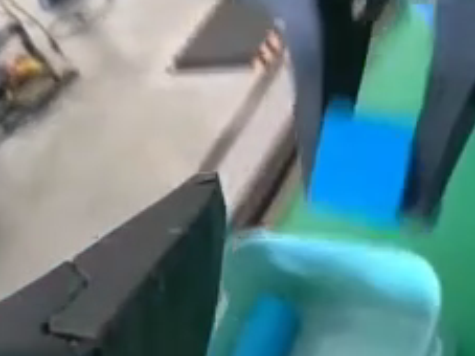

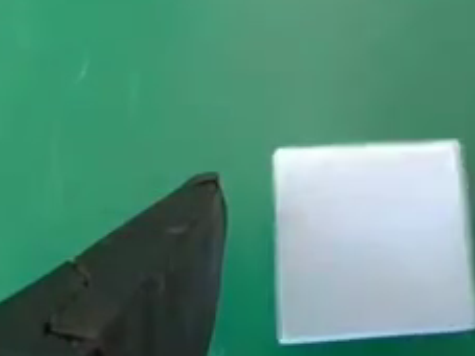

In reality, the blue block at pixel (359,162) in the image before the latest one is 0.029 m wide.
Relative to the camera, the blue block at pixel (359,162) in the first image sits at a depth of 0.210 m.
